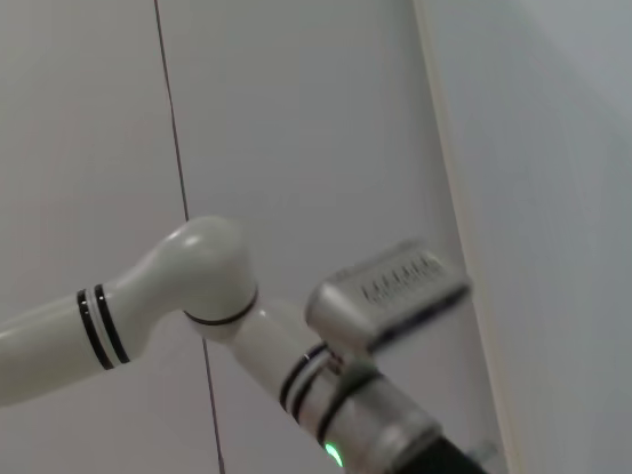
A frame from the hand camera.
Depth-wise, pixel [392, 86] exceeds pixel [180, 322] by fourteen centimetres.
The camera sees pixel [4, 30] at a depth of seventy-eight centimetres.
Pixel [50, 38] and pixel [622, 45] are sixty centimetres apart.
